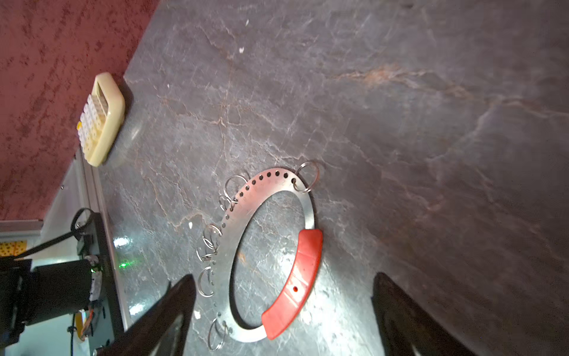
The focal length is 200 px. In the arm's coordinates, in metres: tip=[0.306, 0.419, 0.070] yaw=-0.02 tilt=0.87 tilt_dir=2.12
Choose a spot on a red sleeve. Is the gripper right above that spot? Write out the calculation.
Red sleeve: pixel (295, 283)
Spot straight below the gripper: (317, 268)
Gap right in the picture ≈ -0.016 m
Gap up in the picture ≈ -0.011 m
Picture right, in the arm's axes = (cos(yaw), sin(yaw)) = (cos(-0.02), sin(-0.02)) = (1.000, -0.020)
Picture up, in the arm's axes = (-sin(yaw), cos(yaw)) = (0.020, 1.000)
Move = gap right · picture right + gap up · picture up = -0.016 · (1.000, -0.020) + (-0.011) · (0.020, 1.000) = (-0.016, -0.011) m
Target = tip + move = (0.306, 0.419) + (-0.016, -0.011) = (0.290, 0.408) m
Length of the move = √((-0.016)² + (-0.011)²) = 0.019 m
Lined up (within 0.02 m)? 0.019 < 0.02, so yes
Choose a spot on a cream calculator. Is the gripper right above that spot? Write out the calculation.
Cream calculator: pixel (101, 120)
Spot straight below the gripper: (317, 268)
Gap right in the picture ≈ -0.352 m
Gap up in the picture ≈ 0.182 m
Picture right, in the arm's axes = (cos(yaw), sin(yaw)) = (cos(-0.02), sin(-0.02)) = (1.000, -0.020)
Picture up, in the arm's axes = (-sin(yaw), cos(yaw)) = (0.020, 1.000)
Move = gap right · picture right + gap up · picture up = -0.352 · (1.000, -0.020) + 0.182 · (0.020, 1.000) = (-0.348, 0.189) m
Target = tip + move = (0.306, 0.419) + (-0.348, 0.189) = (-0.042, 0.608) m
Length of the move = √((-0.348)² + 0.189²) = 0.396 m
Lined up (within 0.02 m)? 0.396 ≥ 0.02, so no
